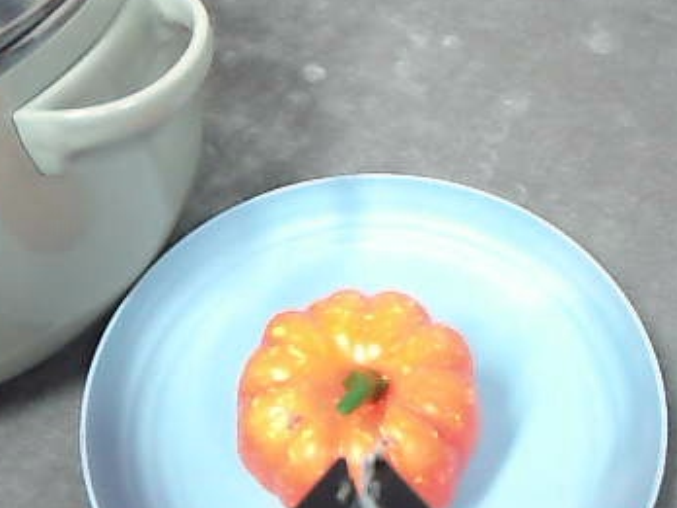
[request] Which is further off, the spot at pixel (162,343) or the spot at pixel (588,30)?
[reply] The spot at pixel (588,30).
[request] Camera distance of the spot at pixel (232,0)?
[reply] 484 mm.
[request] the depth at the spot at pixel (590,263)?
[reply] 330 mm.
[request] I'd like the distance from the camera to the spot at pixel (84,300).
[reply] 310 mm.
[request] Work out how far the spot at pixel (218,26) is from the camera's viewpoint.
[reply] 470 mm.
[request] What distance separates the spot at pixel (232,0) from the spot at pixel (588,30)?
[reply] 188 mm.
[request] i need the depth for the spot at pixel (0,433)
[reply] 326 mm.
